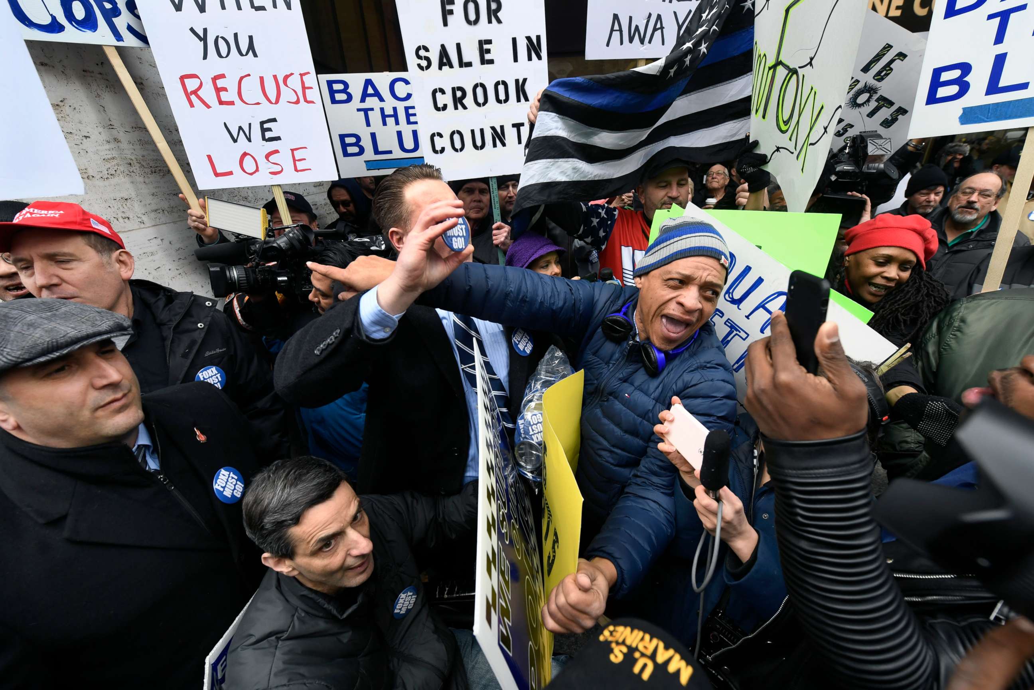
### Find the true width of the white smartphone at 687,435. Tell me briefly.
Best guess: 65 mm.

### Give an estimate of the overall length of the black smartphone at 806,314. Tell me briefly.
Approximately 114 mm.

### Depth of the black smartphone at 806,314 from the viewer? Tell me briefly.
It's roughly 597 mm from the lens.

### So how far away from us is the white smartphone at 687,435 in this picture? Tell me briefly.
The camera is 845 mm from the white smartphone at 687,435.

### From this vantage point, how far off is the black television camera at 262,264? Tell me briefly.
1340 mm, roughly.

